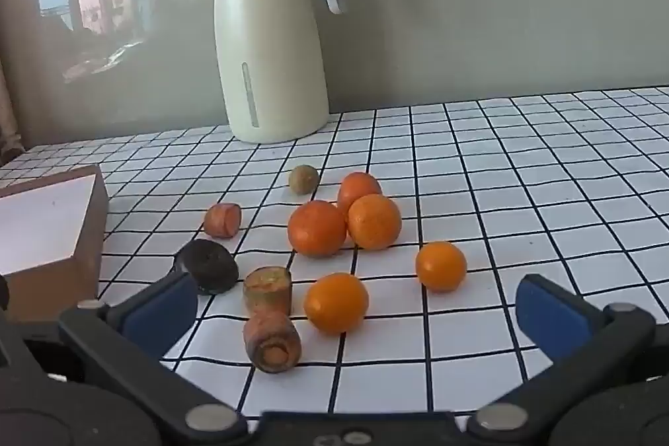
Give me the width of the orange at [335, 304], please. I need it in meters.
My estimate is 0.036 m.

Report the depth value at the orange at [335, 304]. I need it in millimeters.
The camera is 259 mm from the orange at [335, 304].

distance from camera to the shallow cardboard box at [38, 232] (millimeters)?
Its depth is about 420 mm.

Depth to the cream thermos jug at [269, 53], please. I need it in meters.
It's about 0.560 m away.

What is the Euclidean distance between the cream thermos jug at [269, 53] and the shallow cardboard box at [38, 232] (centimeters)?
It's about 32.7 cm.

